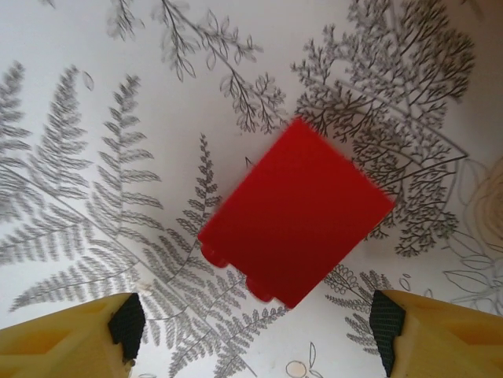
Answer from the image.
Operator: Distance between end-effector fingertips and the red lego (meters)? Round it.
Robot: 0.04m.
